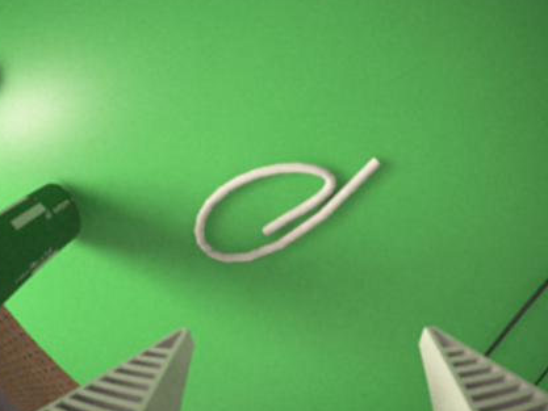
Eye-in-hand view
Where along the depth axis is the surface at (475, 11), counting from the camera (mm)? 131 mm.
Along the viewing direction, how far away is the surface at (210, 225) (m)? 0.206 m.
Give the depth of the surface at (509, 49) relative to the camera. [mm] 135 mm.
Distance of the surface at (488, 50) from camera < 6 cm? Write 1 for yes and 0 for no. 0
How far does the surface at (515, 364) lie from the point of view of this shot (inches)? 9.3 in.
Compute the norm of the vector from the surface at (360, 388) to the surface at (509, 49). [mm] 323 mm.
